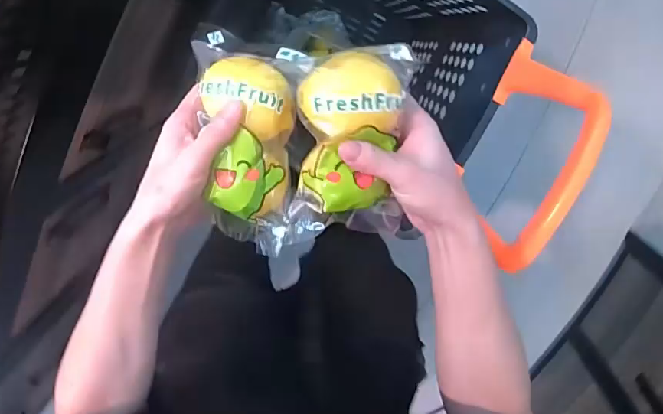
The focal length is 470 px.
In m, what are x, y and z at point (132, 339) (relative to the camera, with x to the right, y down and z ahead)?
(-0.156, 0.112, 0.349)

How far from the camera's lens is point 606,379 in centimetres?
112.6

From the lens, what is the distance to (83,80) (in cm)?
49.9

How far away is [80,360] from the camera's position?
1.101ft

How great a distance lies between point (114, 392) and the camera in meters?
0.338

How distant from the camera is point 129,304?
0.351 meters

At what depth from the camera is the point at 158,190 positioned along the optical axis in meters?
0.337

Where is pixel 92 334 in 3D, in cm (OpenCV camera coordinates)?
(-18.9, 11.1, 34.1)

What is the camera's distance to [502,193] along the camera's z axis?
52.64 inches

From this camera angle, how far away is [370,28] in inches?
43.77

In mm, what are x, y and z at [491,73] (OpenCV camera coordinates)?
(256, -194, 681)

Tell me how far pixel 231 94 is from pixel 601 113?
39.4cm

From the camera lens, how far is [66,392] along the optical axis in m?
0.327
